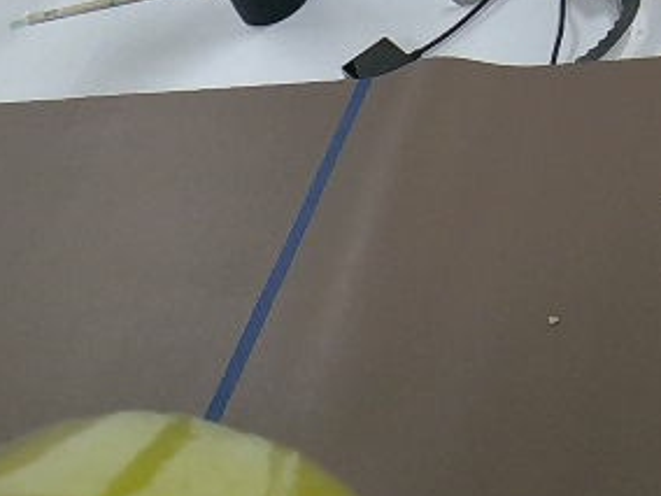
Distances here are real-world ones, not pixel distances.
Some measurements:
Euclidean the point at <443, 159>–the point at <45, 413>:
25.7 cm
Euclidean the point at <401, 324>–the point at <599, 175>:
12.1 cm
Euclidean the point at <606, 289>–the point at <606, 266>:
1.4 cm
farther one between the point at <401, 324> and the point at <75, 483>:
the point at <401, 324>
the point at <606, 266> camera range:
48.9 cm
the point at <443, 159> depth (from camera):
58.2 cm
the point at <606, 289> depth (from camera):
48.1 cm
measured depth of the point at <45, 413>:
58.3 cm
